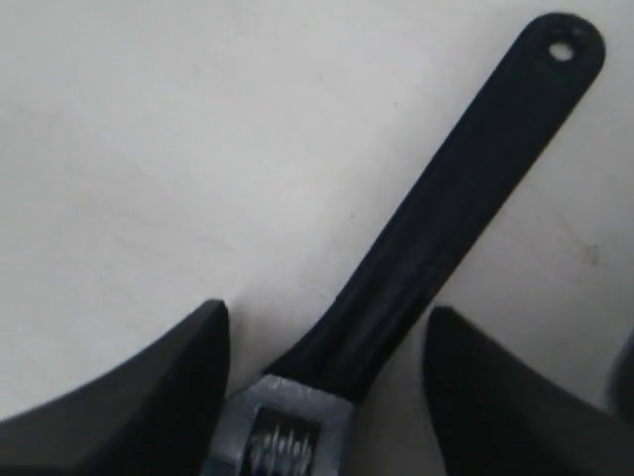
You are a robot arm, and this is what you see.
**Quick check: how far is the wrench near (x=446, y=207) from the surface at (x=255, y=137)?
[1] 59.2 cm [2] 5.9 cm [3] 12.8 cm [4] 27.5 cm**
[2]

**Please determine whether the surface at (x=577, y=384) is closer to the camera than the surface at (x=382, y=127).
[1] Yes [2] No**
[1]

**The wrench near (x=446, y=207) is how far from the camera?
[1] 26.4 cm [2] 12.7 cm [3] 6.1 cm**
[2]

**i need the depth for the surface at (x=327, y=89)
[1] 31.6 cm [2] 14.9 cm [3] 67.1 cm**
[2]

**Report the depth value at the surface at (x=156, y=324).
[1] 24.3 cm [2] 13.2 cm [3] 44.8 cm**
[2]

**What's the distance to the surface at (x=569, y=51) from the camera position?
[1] 4.0 cm [2] 7.4 cm [3] 26.1 cm [4] 13.9 cm**
[4]

**What's the camera's distance to the surface at (x=78, y=252)?
[1] 13.9 cm [2] 3.6 cm [3] 7.1 cm**
[1]

**Please estimate how far the surface at (x=78, y=252) lies from the surface at (x=327, y=89).
[1] 8.6 cm [2] 4.5 cm**
[1]

